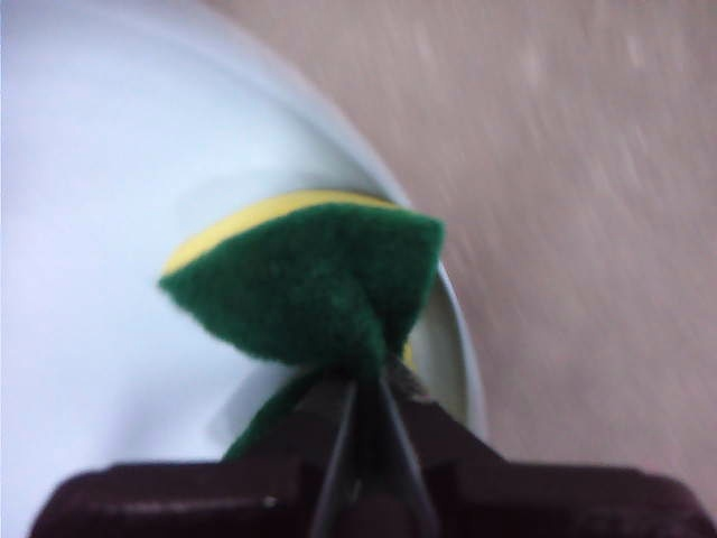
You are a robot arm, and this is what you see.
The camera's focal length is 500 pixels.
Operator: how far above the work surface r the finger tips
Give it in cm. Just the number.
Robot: 12.8
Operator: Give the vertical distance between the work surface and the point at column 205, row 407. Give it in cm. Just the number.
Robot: 1.6
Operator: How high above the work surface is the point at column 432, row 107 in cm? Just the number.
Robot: 0.0
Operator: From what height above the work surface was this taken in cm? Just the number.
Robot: 26.0
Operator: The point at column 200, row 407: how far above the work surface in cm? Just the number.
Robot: 1.6
